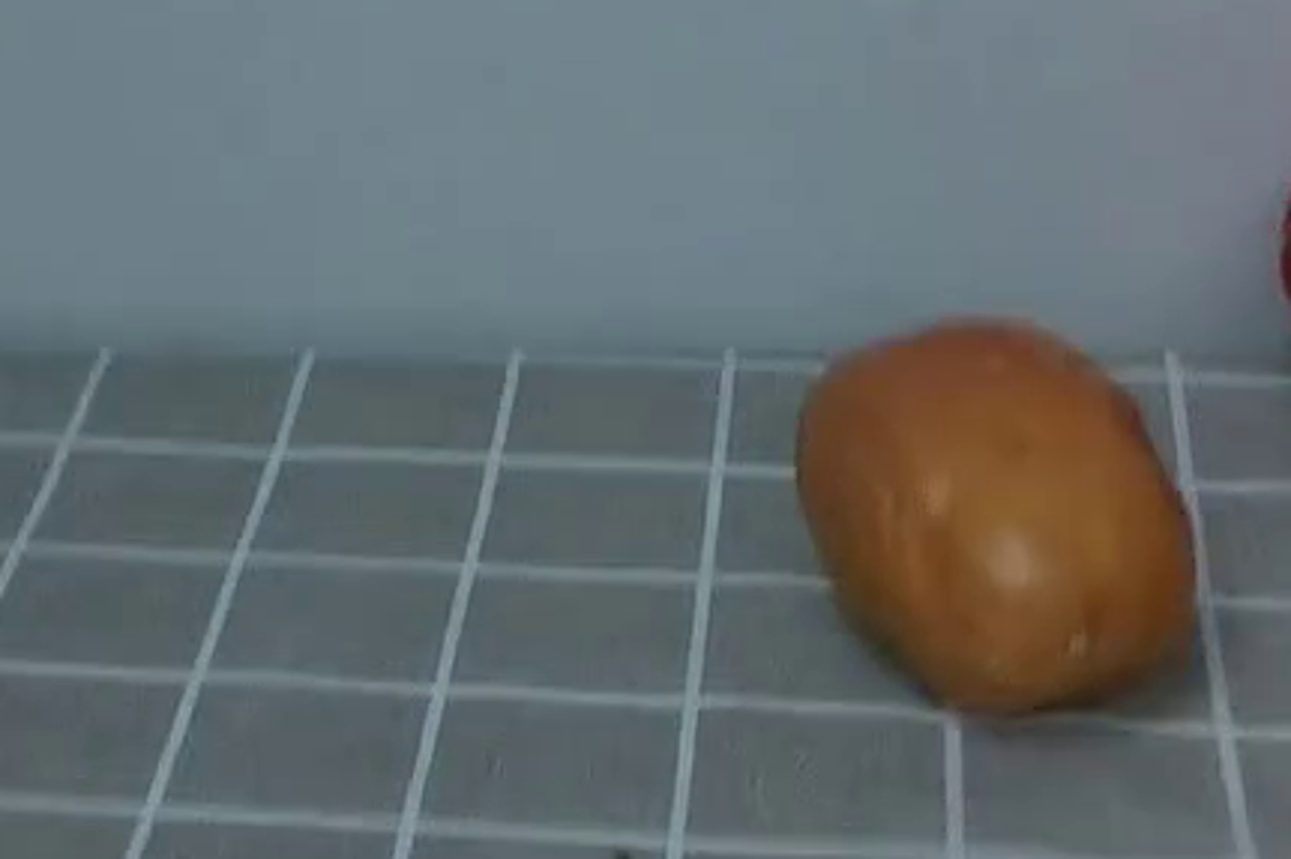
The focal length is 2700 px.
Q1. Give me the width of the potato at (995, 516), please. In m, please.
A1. 0.061 m.

